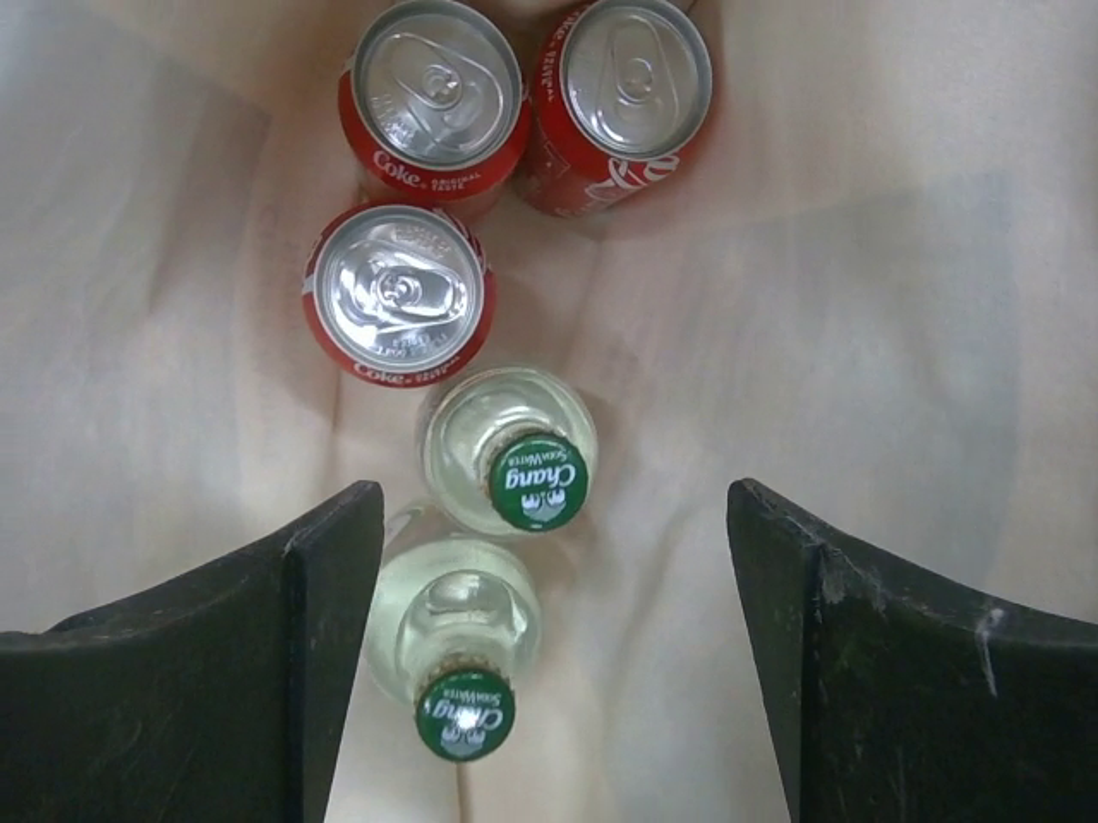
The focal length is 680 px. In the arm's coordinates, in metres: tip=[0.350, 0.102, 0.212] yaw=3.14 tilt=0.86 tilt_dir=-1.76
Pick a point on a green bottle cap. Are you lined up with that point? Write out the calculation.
Green bottle cap: pixel (539, 479)
Going straight down, the gripper lands at: (533, 475)
Error right in the picture ≈ 0.002 m
Error up in the picture ≈ -0.001 m
Picture right, in the arm's axes = (cos(yaw), sin(yaw)) = (cos(3.14), sin(3.14)) = (-1.000, 0.002)
Picture up, in the arm's axes = (-sin(yaw), cos(yaw)) = (-0.002, -1.000)
Move = error right × picture right + error up × picture up = 0.002 × (-1.000, 0.002) + (-0.001) × (-0.002, -1.000) = (-0.002, 0.001) m
Goal = tip + move = (0.350, 0.102) + (-0.002, 0.001) = (0.348, 0.103) m
Length of the move = √((-0.002)² + 0.001²) = 0.002 m
Lined up (within 0.02 m)? 0.002 < 0.02, so yes
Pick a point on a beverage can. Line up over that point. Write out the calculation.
Beverage can: pixel (398, 295)
Going straight down, the gripper lands at: (533, 475)
Error right in the picture ≈ -0.035 m
Error up in the picture ≈ 0.053 m
Picture right, in the arm's axes = (cos(yaw), sin(yaw)) = (cos(3.14), sin(3.14)) = (-1.000, 0.002)
Picture up, in the arm's axes = (-sin(yaw), cos(yaw)) = (-0.002, -1.000)
Move = error right × picture right + error up × picture up = -0.035 × (-1.000, 0.002) + 0.053 × (-0.002, -1.000) = (0.035, -0.053) m
Goal = tip + move = (0.350, 0.102) + (0.035, -0.053) = (0.385, 0.049) m
Length of the move = √(0.035² + (-0.053)²) = 0.064 m
Lined up to begin with (within 0.02 m)? 0.064 ≥ 0.02, so no
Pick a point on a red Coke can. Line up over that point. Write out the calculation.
Red Coke can: pixel (623, 84)
Going straight down, the gripper lands at: (533, 475)
Error right in the picture ≈ 0.042 m
Error up in the picture ≈ 0.127 m
Picture right, in the arm's axes = (cos(yaw), sin(yaw)) = (cos(3.14), sin(3.14)) = (-1.000, 0.002)
Picture up, in the arm's axes = (-sin(yaw), cos(yaw)) = (-0.002, -1.000)
Move = error right × picture right + error up × picture up = 0.042 × (-1.000, 0.002) + 0.127 × (-0.002, -1.000) = (-0.042, -0.127) m
Goal = tip + move = (0.350, 0.102) + (-0.042, -0.127) = (0.308, -0.025) m
Length of the move = √((-0.042)² + (-0.127)²) = 0.134 m
Lined up to begin with (within 0.02 m)? 0.134 ≥ 0.02, so no
